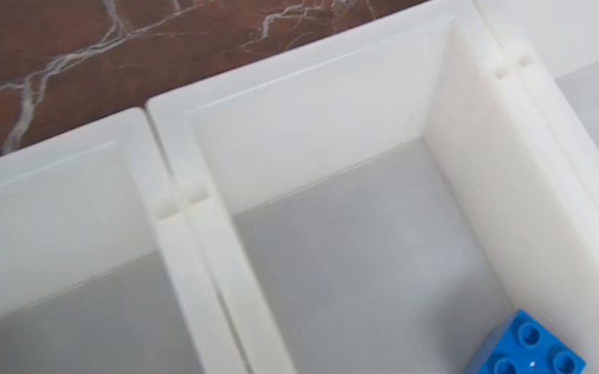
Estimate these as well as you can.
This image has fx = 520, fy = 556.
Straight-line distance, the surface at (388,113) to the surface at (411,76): 0.8 in.
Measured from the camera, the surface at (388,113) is 9.0 in away.
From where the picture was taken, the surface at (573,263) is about 6.5 in away.
